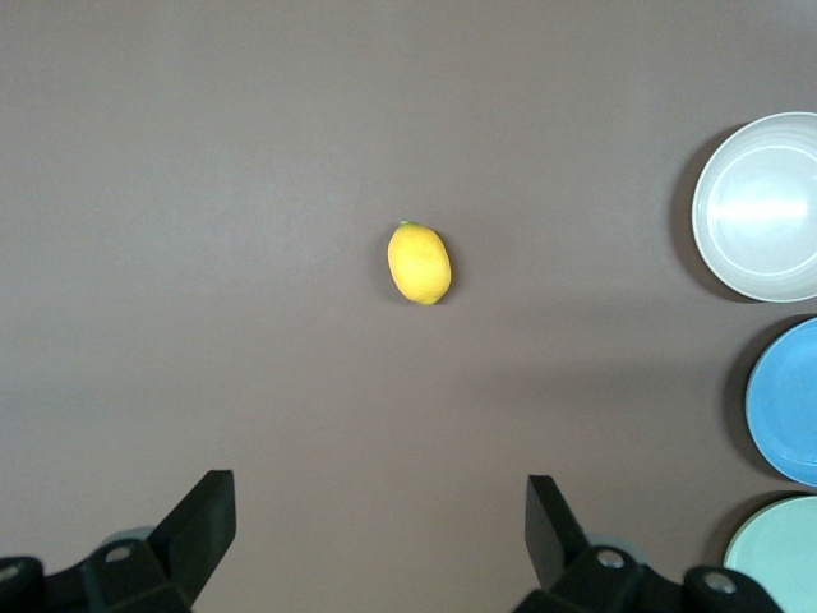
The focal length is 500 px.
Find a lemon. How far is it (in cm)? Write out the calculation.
Pixel: (418, 256)
Edge pixels: (405, 221), (432, 303)
Span in the image = sqrt((432 - 405)^2 + (303 - 221)^2) = 86 px
Physical span ≈ 9.1 cm
Depth = focal length * physical span / span in the image = 500 * 9.1 / 86 = 52.9 cm
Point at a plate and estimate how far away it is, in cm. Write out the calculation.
Pixel: (756, 192)
Edge pixels: (754, 123), (754, 298)
Span in the image = 298 - 123 = 175 px
Physical span ≈ 18.4 cm
Depth = focal length * physical span / span in the image = 500 * 18.4 / 175 = 52.6 cm
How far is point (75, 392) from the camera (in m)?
0.595
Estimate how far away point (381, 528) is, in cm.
59.9
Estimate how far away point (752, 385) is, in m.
0.549
